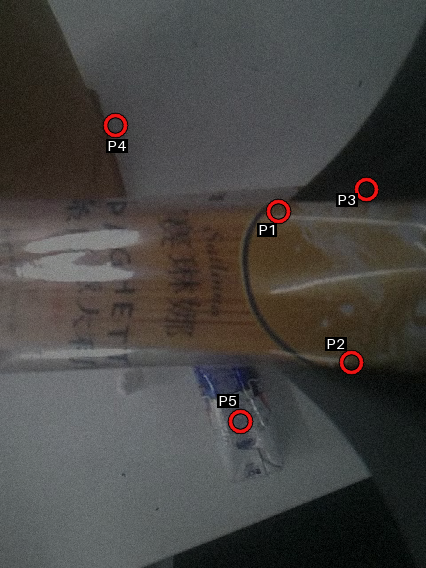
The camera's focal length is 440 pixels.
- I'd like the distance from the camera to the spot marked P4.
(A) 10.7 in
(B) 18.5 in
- B
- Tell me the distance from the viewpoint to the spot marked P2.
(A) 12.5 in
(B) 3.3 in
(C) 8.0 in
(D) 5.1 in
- B
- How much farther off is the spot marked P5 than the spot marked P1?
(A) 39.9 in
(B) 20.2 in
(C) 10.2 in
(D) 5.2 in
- C
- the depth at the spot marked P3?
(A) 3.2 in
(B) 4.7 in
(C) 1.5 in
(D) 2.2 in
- A
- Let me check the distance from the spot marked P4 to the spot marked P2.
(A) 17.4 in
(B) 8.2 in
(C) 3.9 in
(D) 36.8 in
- A
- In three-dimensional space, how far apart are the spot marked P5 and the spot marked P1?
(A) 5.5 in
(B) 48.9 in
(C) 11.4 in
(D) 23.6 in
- C
